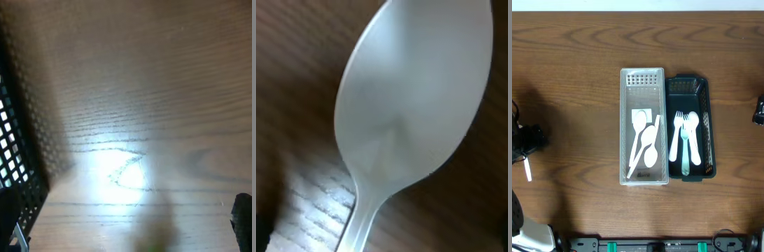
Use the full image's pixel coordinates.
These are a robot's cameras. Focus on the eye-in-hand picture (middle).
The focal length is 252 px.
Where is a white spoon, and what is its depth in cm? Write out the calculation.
Pixel: (414, 100)
Edges: (334, 117), (453, 152)
Span in the image = √((453 − 334)² + (152 − 117)²) = 124 px
Real span ≈ 3.8 cm
Distance from the camera = focal length × real span ÷ span in the image = 252 × 3.8 ÷ 124 = 7.7 cm
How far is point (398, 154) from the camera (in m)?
0.080
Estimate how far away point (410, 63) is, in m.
0.069
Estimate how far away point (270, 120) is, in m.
0.083
